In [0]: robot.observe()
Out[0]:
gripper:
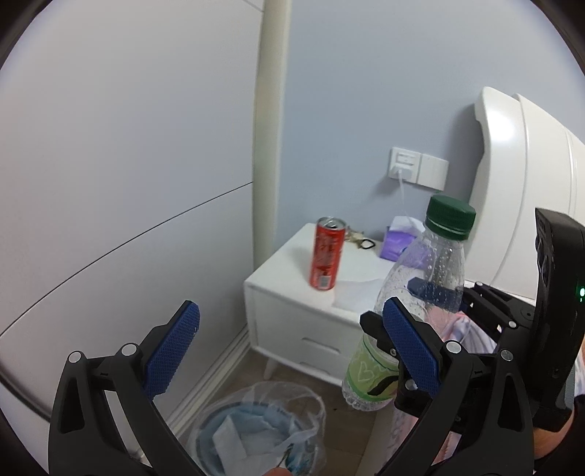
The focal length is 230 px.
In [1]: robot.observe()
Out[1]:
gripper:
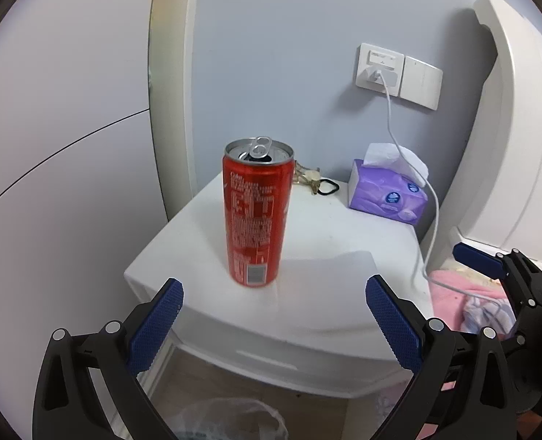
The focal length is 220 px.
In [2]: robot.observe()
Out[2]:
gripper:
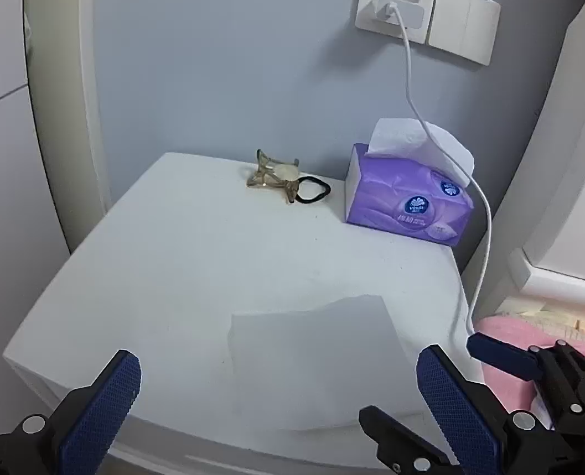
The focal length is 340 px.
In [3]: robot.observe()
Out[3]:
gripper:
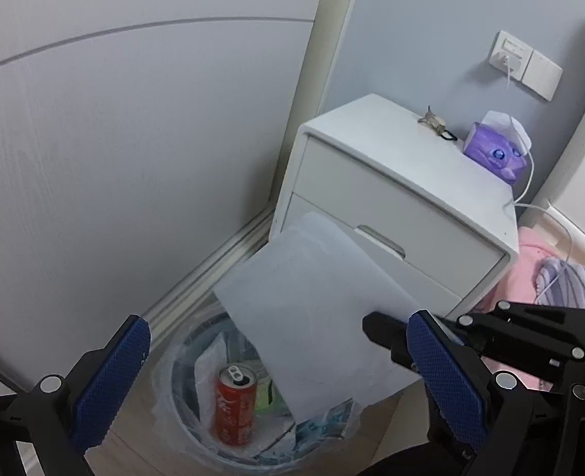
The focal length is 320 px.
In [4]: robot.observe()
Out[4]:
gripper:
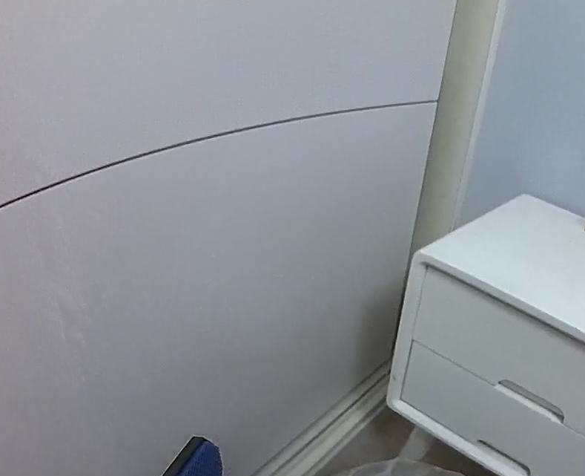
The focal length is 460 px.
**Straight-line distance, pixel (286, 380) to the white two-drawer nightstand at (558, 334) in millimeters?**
About 408 millimeters.

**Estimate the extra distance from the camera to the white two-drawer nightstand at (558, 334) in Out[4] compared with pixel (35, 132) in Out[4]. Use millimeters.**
About 108 millimeters.

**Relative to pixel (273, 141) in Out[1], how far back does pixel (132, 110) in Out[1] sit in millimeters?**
About 140 millimeters.

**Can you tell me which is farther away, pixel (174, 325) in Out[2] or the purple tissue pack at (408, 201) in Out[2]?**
The purple tissue pack at (408, 201) in Out[2].

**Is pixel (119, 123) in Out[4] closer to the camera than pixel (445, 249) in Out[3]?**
Yes.

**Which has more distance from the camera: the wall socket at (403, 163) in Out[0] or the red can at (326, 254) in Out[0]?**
The wall socket.

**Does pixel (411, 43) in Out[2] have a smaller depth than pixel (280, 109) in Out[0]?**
Yes.

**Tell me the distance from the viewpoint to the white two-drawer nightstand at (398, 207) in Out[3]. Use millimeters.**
About 455 millimeters.

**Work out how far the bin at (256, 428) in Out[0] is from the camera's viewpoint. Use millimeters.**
About 390 millimeters.

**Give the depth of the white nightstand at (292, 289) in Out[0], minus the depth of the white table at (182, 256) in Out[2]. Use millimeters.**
165 millimeters.

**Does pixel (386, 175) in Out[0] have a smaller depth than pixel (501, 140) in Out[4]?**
Yes.

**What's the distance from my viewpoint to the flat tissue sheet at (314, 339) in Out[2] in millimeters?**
About 246 millimeters.

